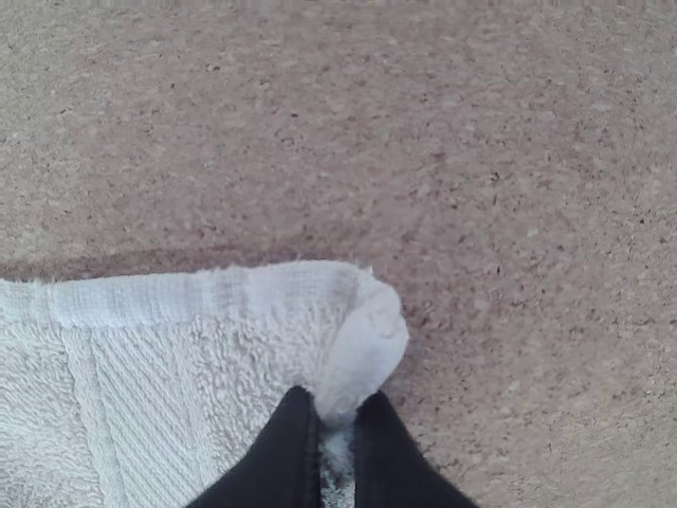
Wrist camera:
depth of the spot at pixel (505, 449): 105 mm
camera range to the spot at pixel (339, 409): 93 mm
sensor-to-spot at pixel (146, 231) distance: 101 mm
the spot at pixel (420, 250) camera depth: 99 mm
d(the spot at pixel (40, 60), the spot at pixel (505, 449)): 122 mm
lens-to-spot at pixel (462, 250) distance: 99 mm
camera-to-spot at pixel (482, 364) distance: 102 mm
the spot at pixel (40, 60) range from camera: 96 mm
